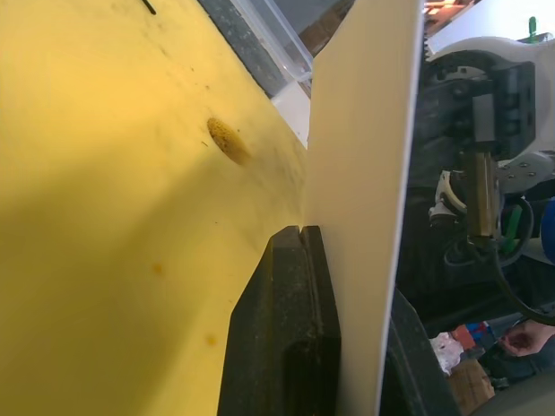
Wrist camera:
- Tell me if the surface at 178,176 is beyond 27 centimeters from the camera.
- Nope
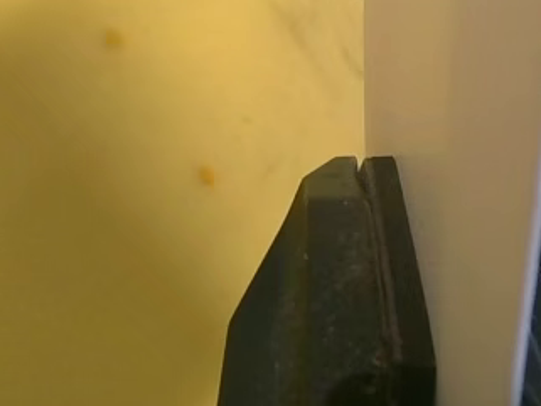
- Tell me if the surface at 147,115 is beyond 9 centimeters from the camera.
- Yep
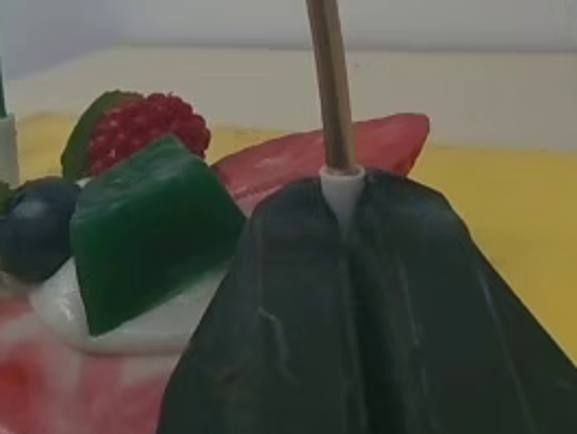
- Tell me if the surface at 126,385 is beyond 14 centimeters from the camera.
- Nope
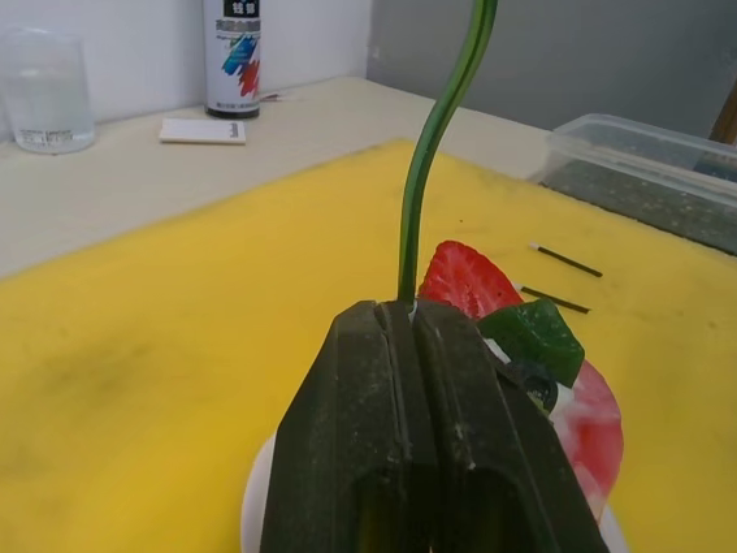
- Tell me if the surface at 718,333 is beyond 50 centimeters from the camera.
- Nope
